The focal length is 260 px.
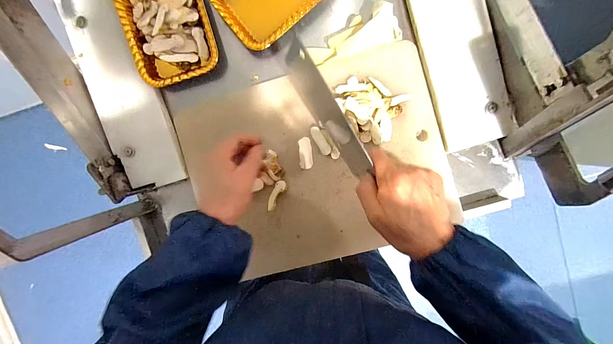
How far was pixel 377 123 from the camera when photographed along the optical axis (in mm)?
380

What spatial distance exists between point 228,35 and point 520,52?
1.349 feet

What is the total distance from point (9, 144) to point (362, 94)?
507 millimetres

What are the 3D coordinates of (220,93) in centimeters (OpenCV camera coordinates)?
(-13.8, -12.8, 42.3)

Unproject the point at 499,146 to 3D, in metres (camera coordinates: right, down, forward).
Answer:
(0.292, -0.038, 0.395)

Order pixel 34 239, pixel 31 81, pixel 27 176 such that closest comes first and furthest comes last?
pixel 34 239 < pixel 31 81 < pixel 27 176

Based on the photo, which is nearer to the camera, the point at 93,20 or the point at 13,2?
the point at 13,2

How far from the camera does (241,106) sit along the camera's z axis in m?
0.411

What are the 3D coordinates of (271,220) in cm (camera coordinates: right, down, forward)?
(-5.4, 7.4, 40.0)

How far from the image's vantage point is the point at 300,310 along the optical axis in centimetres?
23.9

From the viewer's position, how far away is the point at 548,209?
1121 millimetres

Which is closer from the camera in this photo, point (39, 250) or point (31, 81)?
point (39, 250)

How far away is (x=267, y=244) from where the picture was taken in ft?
1.303

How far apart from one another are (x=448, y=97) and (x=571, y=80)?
12.7cm

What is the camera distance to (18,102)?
36.7 cm

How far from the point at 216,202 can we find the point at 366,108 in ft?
0.788

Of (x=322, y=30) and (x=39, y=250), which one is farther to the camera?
(x=322, y=30)

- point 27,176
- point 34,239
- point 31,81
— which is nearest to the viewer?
point 34,239

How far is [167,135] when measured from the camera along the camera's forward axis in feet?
1.347

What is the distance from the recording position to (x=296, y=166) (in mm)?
400

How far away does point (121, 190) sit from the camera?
1.355 feet

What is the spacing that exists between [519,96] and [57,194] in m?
0.714

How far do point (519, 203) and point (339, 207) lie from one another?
1193 mm
